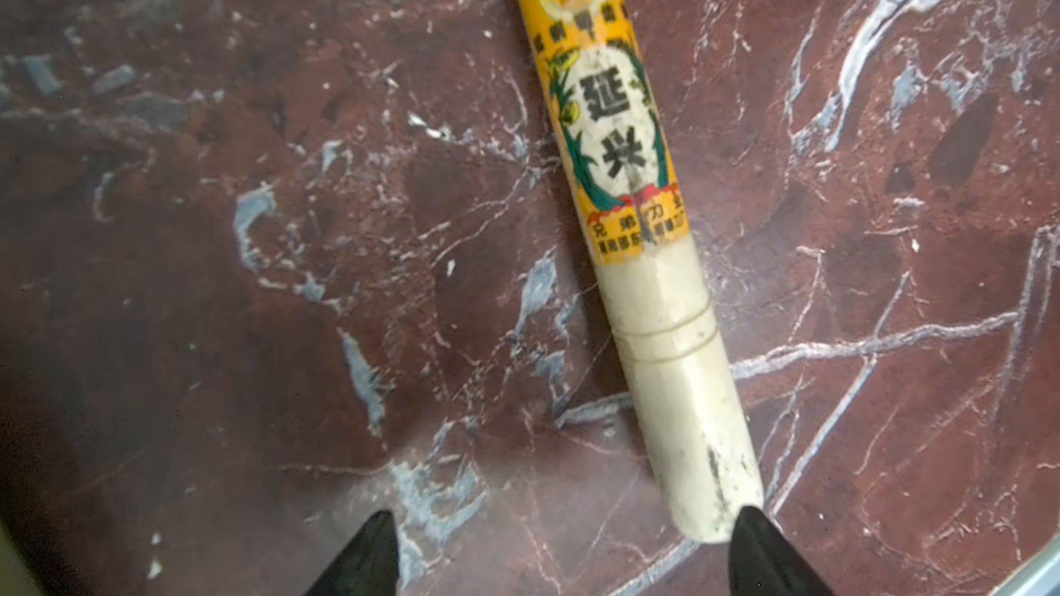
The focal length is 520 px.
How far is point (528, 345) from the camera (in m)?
0.127
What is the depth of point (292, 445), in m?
0.117
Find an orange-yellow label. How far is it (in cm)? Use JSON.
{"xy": [599, 98], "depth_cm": 10.3}
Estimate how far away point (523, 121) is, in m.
0.121
